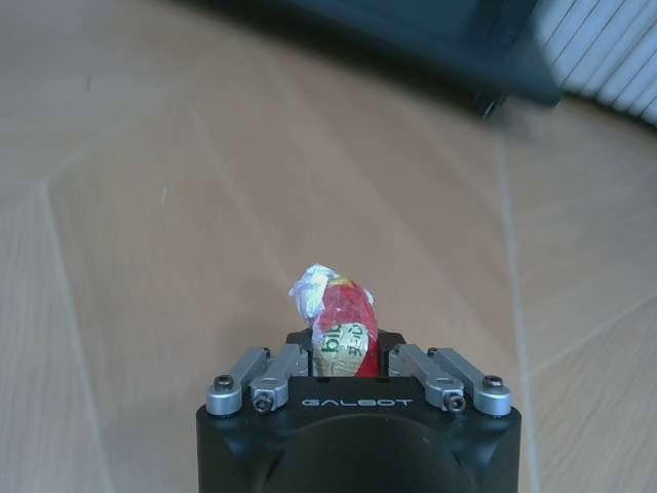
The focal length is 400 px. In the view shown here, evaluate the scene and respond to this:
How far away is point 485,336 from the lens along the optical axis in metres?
0.328

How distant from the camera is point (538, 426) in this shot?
0.947 feet

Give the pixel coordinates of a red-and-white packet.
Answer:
[339, 318]

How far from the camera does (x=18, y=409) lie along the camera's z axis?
0.209m

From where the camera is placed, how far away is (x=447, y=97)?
0.612m

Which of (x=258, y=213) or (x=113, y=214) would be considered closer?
(x=113, y=214)

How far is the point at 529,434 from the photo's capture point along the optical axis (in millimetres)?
282

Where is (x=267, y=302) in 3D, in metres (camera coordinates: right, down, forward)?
(-0.040, 0.038, 0.292)

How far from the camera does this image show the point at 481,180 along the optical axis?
0.484 metres

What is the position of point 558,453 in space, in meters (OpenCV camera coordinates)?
(0.166, 0.143, 0.279)

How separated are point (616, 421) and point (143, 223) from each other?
1.303 ft

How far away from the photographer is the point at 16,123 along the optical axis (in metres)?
0.336

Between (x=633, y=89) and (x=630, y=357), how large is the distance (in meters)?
0.610

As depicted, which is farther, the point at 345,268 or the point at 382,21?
the point at 382,21

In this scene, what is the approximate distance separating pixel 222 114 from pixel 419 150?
23.5 cm

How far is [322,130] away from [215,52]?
7.23 inches

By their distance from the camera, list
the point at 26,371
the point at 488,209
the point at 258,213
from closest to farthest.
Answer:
the point at 26,371 < the point at 258,213 < the point at 488,209

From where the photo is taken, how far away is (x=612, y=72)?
72.1cm
